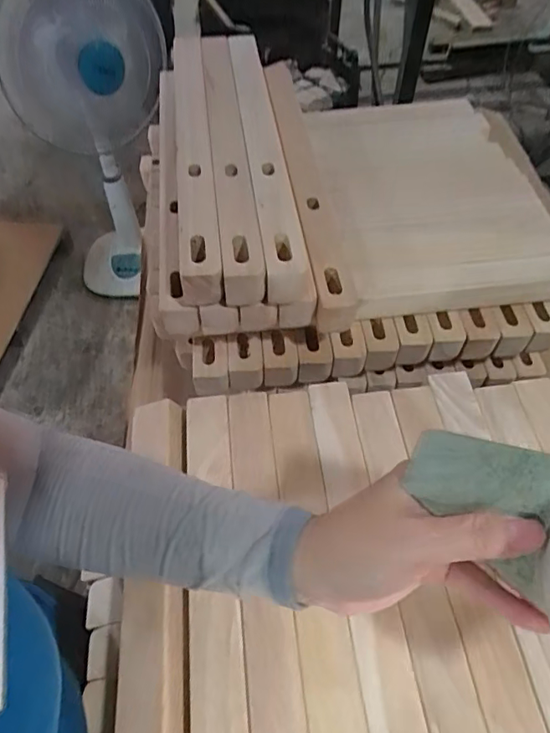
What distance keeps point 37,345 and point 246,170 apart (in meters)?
1.453

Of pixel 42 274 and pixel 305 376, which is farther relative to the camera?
pixel 42 274

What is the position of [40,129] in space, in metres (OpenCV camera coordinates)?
(-0.569, -0.576, 1.276)

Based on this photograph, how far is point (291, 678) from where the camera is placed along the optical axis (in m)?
0.315

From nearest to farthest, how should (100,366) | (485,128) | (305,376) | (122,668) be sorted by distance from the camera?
1. (122,668)
2. (305,376)
3. (485,128)
4. (100,366)

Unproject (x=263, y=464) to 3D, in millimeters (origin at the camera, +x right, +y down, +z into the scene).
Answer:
(-9, 76, 406)

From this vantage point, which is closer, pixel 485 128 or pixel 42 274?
pixel 485 128

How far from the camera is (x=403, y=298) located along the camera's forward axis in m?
0.498

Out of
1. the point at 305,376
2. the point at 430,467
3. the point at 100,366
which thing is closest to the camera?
the point at 430,467

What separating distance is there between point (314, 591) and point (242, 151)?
0.392 m

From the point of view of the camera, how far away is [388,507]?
0.244 m

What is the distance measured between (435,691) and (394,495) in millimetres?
152

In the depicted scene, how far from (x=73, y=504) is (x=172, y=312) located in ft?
0.621

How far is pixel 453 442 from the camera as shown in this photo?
0.248 meters

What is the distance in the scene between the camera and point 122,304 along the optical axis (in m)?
1.760

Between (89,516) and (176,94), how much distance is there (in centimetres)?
46.5

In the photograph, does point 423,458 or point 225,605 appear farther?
point 225,605

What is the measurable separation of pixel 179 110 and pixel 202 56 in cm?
9.3

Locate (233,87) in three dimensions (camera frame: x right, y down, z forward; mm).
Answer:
(-43, -295, 555)

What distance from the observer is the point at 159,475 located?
31.7 centimetres

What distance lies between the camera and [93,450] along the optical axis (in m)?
0.333

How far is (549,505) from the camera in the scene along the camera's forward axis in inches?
9.28

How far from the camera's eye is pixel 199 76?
1.893 feet
